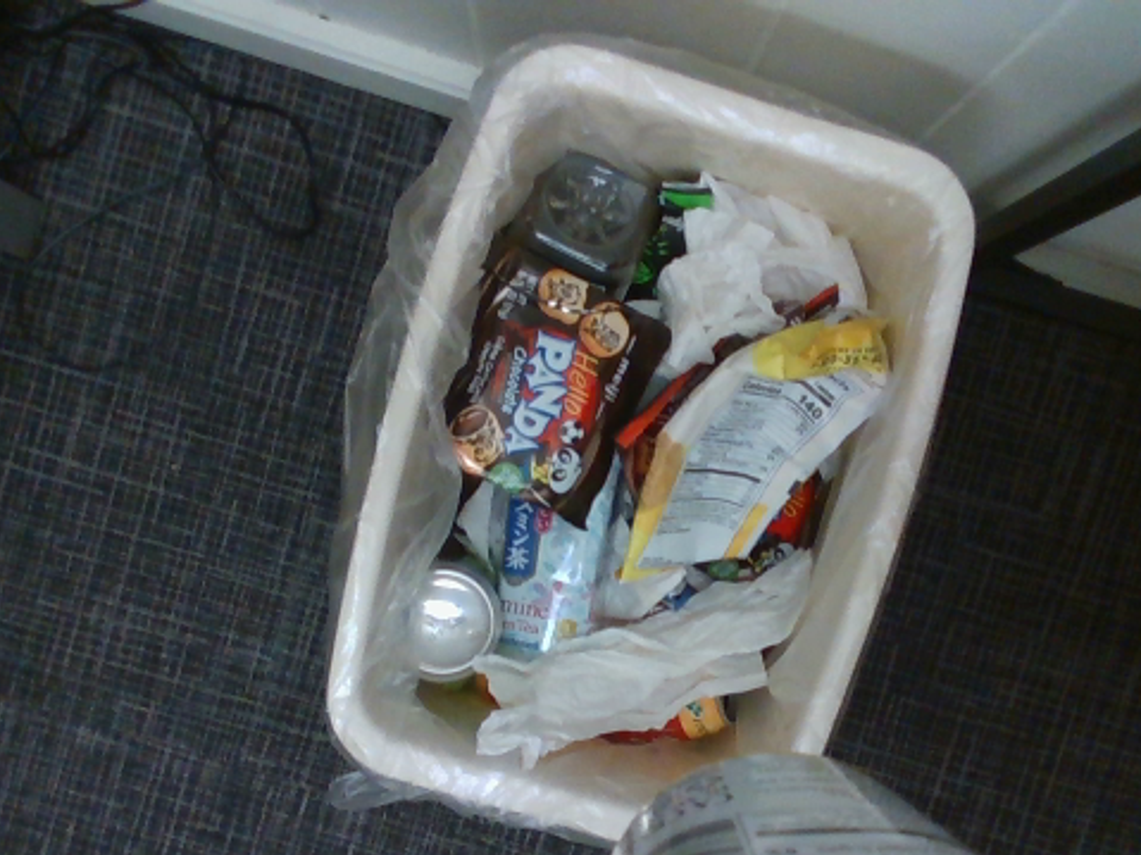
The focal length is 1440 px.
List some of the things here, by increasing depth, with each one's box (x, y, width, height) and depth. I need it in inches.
white trash bin: [326, 40, 648, 803], 24.6 in
crumpled white tissue: [657, 176, 210, 200], 25.8 in
Hello Panda snack bag: [445, 248, 224, 281], 26.0 in
yellow snack wrapper: [619, 314, 270, 267], 26.0 in
crumpled white tissue: [476, 553, 336, 214], 27.0 in

